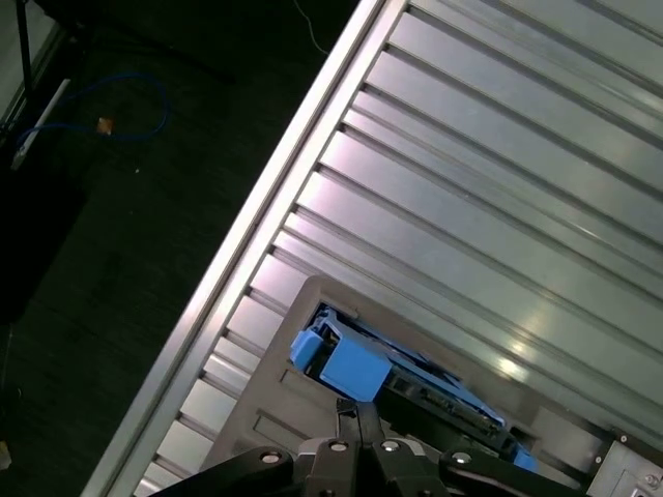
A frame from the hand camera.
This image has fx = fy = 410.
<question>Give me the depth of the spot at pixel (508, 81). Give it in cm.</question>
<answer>Around 34.6 cm</answer>
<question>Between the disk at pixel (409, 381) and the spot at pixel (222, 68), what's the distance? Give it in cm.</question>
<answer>Around 119.8 cm</answer>
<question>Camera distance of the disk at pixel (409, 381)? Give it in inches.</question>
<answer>Around 7.4 in</answer>
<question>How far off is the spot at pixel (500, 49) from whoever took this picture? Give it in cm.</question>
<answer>Around 34.7 cm</answer>
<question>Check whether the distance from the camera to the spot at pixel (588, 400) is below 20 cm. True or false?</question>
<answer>False</answer>
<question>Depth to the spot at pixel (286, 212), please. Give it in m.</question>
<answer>Around 0.345 m</answer>
